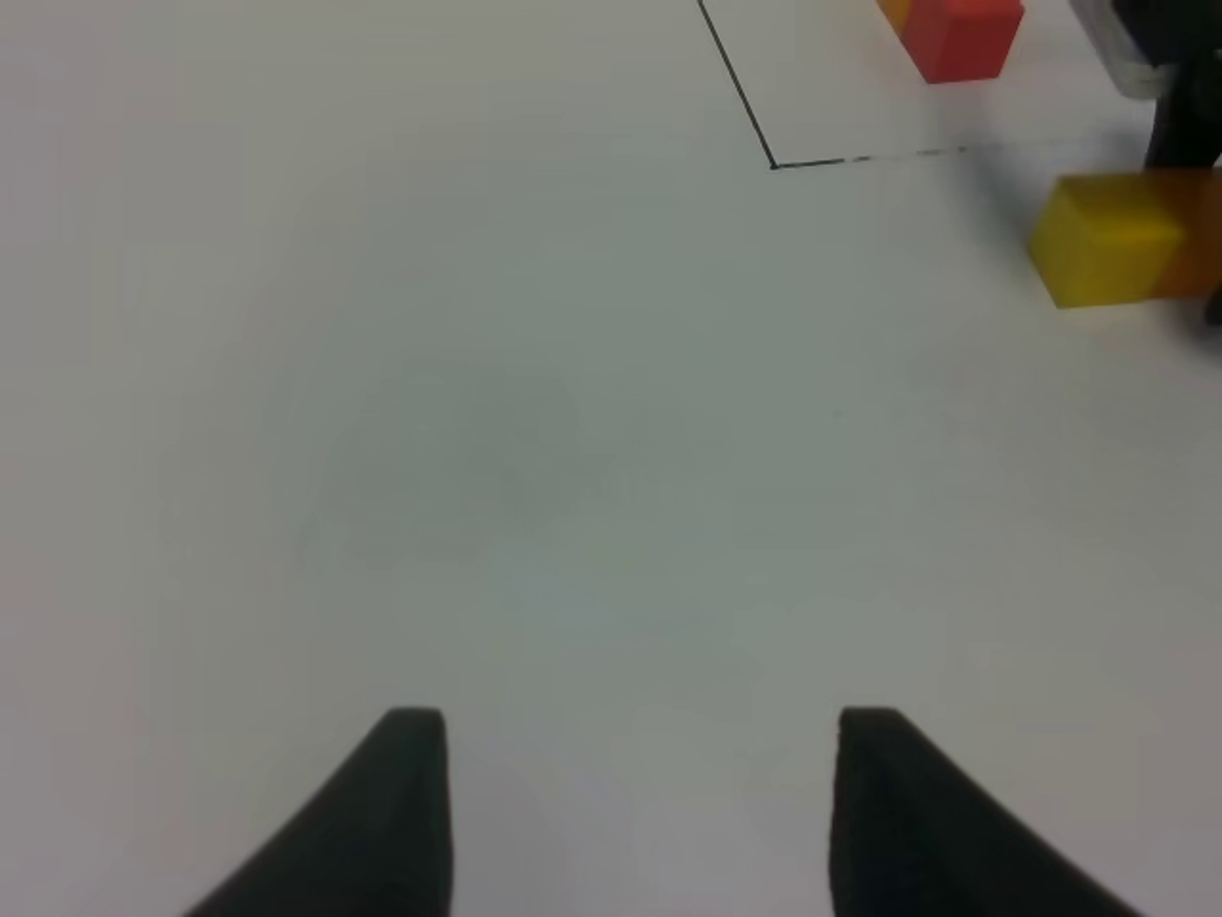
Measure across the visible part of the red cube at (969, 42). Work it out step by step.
Real span ≈ 5.4 cm
Edge pixels: (904, 42), (1011, 42)
Span in pixels = 1011 − 904 = 107 px
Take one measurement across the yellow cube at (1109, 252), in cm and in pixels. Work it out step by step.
Real span ≈ 5.2 cm
Edge pixels: (1106, 177), (1111, 303)
Span in pixels = √((1111 − 1106)² + (303 − 177)²) = 126 px
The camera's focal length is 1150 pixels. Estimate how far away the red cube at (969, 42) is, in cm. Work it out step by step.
Distance from the camera = focal length × real span ÷ span in pixels = 1150 × 5.4 ÷ 107 = 58.0 cm
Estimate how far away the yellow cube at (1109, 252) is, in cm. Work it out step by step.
Distance from the camera = focal length × real span ÷ span in pixels = 1150 × 5.2 ÷ 126 = 47.5 cm
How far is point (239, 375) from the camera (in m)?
0.438
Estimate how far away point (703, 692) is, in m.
0.370
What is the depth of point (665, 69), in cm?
58.4
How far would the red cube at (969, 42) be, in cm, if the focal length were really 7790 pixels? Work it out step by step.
Distance from the camera = focal length × real span ÷ span in pixels = 7790 × 5.4 ÷ 107 = 393.1 cm
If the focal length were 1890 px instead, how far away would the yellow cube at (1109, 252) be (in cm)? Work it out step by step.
Distance from the camera = focal length × real span ÷ span in pixels = 1890 × 5.2 ÷ 126 = 78.0 cm
